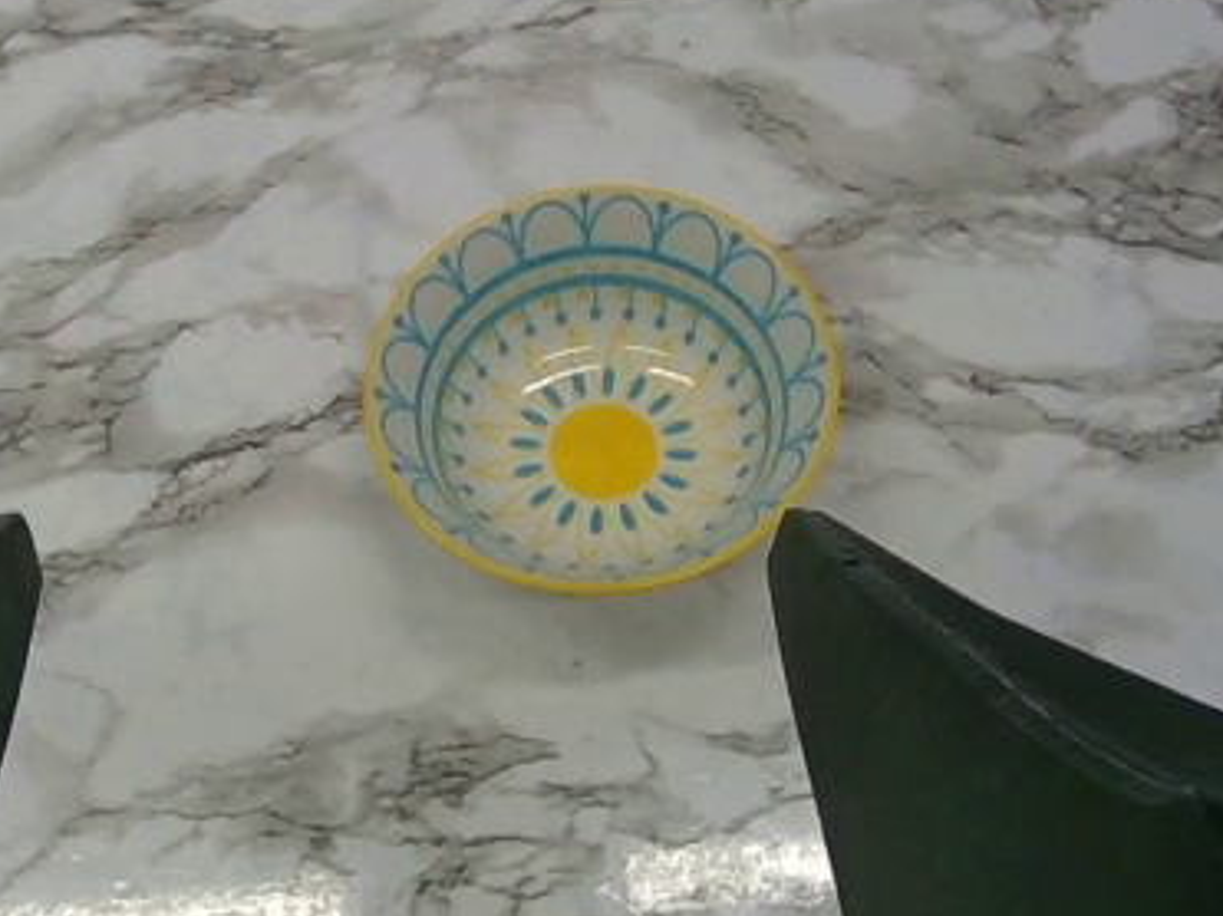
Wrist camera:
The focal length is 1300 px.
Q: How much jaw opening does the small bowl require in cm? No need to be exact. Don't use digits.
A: Twelve centimetres
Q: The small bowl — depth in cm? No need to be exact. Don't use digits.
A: Thirty-nine centimetres
